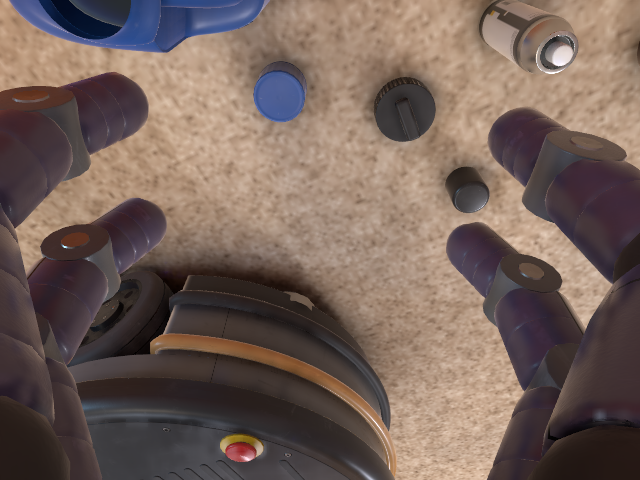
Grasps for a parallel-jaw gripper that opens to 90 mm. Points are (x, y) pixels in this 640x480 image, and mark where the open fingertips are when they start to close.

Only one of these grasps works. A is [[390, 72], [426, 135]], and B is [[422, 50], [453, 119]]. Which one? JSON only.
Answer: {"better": "A", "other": "slips"}

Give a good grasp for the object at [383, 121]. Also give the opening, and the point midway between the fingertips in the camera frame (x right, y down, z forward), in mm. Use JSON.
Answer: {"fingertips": [[367, 125], [439, 89]], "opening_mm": 90, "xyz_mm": [97, -155, 515]}

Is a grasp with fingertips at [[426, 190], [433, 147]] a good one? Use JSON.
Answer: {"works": false, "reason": "misses"}

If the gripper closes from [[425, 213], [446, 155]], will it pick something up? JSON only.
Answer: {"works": false, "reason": "slips"}

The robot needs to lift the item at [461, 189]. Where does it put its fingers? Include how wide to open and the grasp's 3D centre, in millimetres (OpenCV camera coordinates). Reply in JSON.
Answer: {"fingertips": [[441, 198], [489, 173]], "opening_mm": 67, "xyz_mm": [188, -70, 569]}

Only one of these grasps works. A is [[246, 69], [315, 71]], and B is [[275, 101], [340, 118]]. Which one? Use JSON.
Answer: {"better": "A", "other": "finger_hits_object"}

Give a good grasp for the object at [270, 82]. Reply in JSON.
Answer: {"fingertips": [[248, 76], [313, 99]]}

